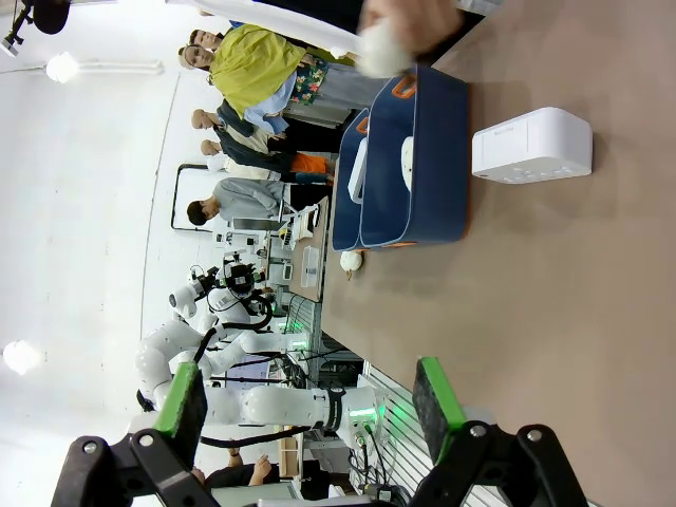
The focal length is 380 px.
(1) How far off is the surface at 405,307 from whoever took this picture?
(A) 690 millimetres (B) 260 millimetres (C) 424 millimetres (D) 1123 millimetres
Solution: A
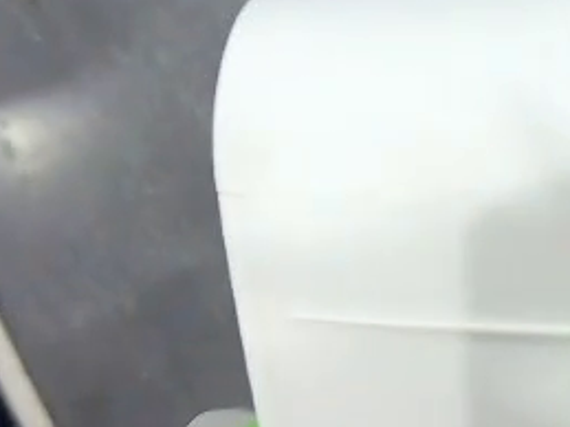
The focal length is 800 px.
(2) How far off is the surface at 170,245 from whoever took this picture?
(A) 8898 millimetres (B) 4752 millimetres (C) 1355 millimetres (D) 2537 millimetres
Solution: C
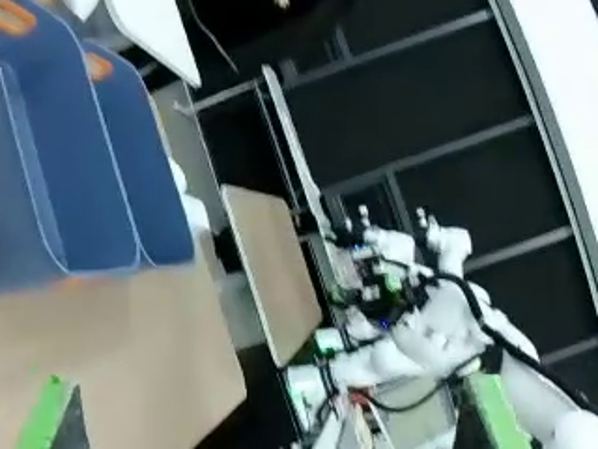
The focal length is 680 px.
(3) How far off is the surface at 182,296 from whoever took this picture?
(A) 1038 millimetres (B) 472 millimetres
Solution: A
